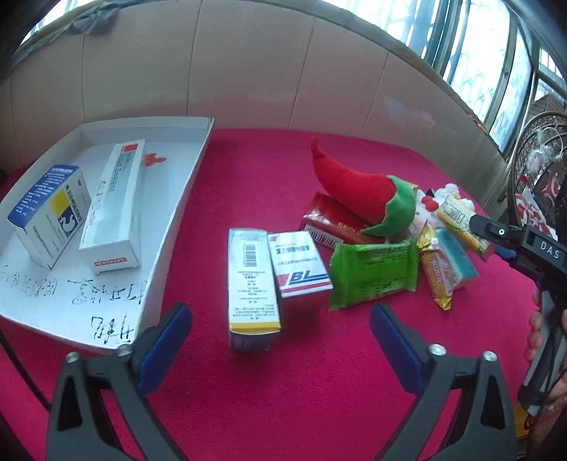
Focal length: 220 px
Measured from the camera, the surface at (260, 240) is 128 mm away.
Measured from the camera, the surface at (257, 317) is 95 mm away.
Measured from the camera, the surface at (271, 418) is 90 mm away.
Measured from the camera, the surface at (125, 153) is 175 mm away.
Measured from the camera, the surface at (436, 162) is 656 mm away.
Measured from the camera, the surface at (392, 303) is 159 mm away.
